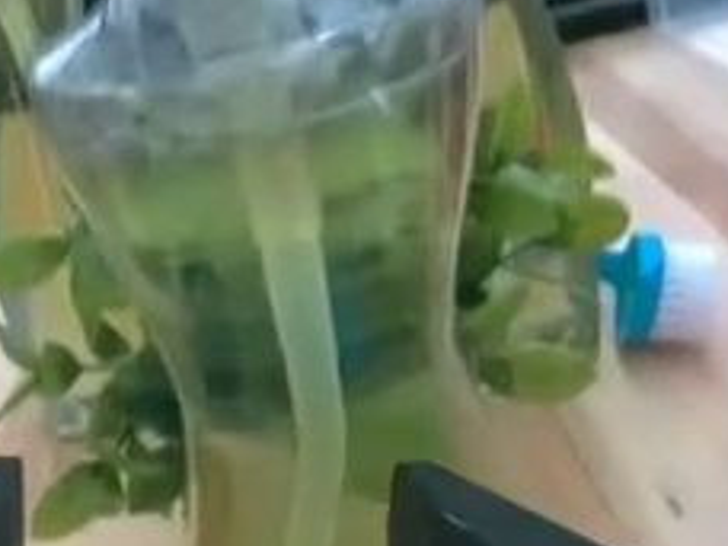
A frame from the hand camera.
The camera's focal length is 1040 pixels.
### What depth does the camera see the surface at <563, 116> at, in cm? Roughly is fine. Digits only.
29

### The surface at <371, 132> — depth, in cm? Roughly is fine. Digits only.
13

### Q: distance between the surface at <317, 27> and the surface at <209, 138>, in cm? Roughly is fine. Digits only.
2

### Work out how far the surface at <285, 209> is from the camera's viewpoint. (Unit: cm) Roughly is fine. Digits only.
13

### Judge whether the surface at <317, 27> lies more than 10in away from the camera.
no

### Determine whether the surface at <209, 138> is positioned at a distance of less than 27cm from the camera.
yes

